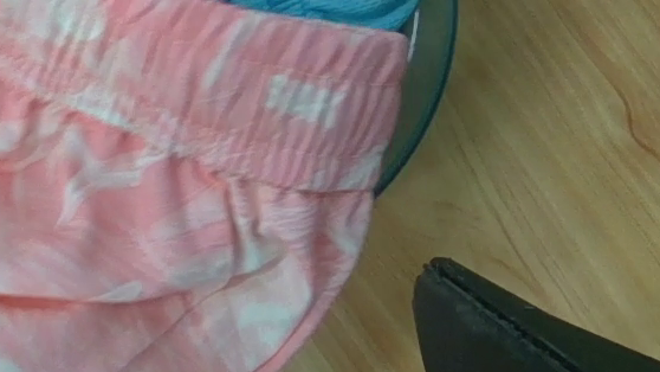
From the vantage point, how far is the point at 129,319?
0.655 ft

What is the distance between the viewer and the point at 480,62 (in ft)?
1.007

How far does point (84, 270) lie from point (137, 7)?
68 mm

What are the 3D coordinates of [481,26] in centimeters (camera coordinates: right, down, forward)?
(5.7, -6.1, 30.6)

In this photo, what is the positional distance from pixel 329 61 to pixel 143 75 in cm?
4.4

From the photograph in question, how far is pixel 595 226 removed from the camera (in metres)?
0.306

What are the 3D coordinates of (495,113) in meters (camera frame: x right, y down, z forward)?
(0.061, -0.028, 0.307)

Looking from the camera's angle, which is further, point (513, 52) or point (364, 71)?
point (513, 52)

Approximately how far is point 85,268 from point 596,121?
0.204 m

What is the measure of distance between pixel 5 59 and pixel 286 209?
0.266 ft

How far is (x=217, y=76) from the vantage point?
0.576 feet

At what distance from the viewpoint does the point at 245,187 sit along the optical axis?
19.1 centimetres

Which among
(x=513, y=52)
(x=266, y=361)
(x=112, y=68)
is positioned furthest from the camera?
(x=513, y=52)

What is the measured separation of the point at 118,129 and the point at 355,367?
0.544 ft

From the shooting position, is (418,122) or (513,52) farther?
(513,52)

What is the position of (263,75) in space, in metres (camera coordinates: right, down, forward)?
(-0.016, -0.026, 0.179)

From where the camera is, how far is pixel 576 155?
1.004 ft

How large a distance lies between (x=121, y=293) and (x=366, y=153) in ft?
0.236

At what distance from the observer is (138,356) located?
20.5 cm

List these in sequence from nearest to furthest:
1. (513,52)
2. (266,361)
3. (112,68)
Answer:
(112,68) < (266,361) < (513,52)

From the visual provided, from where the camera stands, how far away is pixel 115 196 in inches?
7.39

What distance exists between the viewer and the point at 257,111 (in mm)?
182

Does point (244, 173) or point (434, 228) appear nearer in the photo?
point (244, 173)
